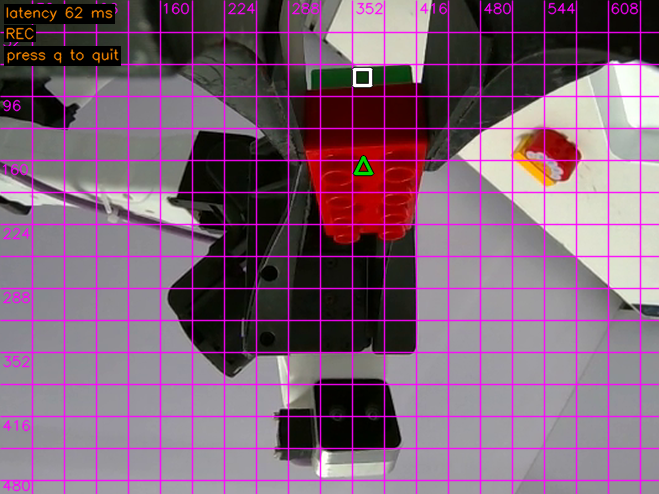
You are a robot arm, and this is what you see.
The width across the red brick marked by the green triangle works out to 3.1 cm.
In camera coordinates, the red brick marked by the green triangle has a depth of 13.1 cm.
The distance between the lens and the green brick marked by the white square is 13.4 cm.
